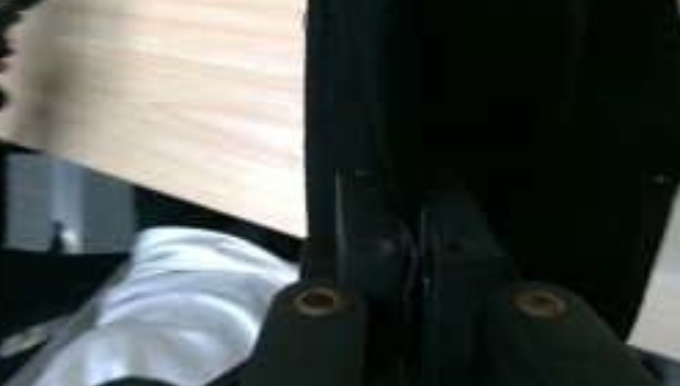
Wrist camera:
Query: Find the distance between the spot at pixel [290, 323] and the spot at pixel [364, 263]. Use inches.
Result: About 0.6 in
Query: How far away from the viewer does the spot at pixel [364, 263] sit? Use inches.
Result: About 3.1 in
Query: If I'm looking through this camera, how far away is the spot at pixel [216, 6]? Use inches.
Result: About 16.5 in
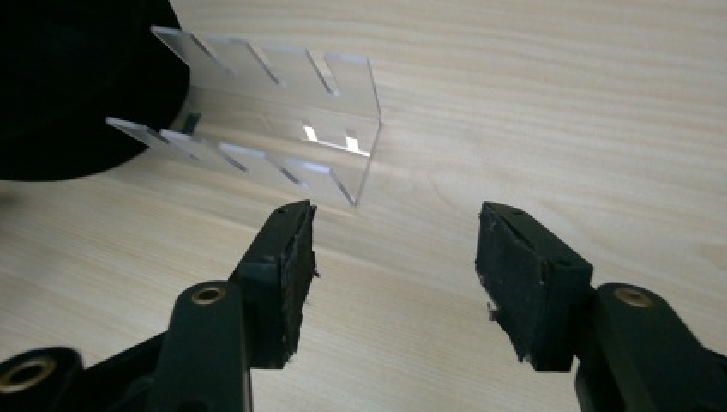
Query: Find the distance between the spot at pixel [126, 270] and the spot at pixel [86, 150]. Use inches.
Result: About 3.6 in
Query: How far away from the viewer does the spot at pixel [86, 150] sit? Use inches.
Result: About 9.2 in
Query: If I'm looking through this camera, how far away is the spot at pixel [331, 277]? Use inches.
Result: About 9.5 in
